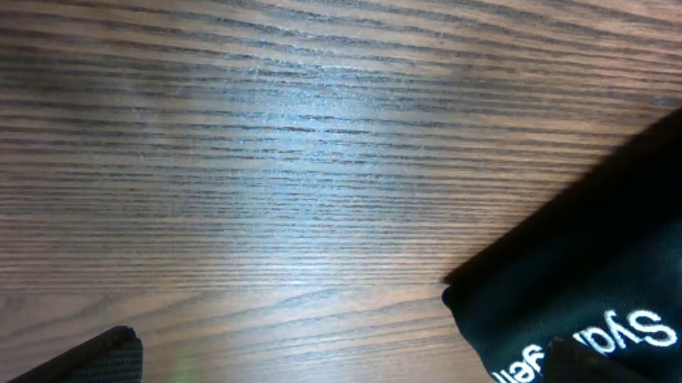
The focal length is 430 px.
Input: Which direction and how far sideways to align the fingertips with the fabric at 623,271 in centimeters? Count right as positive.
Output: 8.5
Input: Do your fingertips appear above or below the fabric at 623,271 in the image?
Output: below
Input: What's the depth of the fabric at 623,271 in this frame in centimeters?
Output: 12.8
